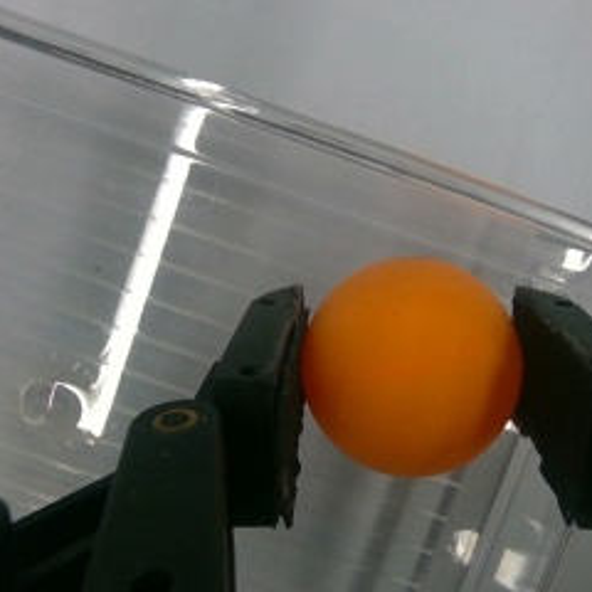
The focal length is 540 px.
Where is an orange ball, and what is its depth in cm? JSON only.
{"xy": [410, 358], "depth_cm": 7.5}
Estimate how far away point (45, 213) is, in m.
0.148
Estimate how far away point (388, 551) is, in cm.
15.6
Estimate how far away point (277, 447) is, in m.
0.072
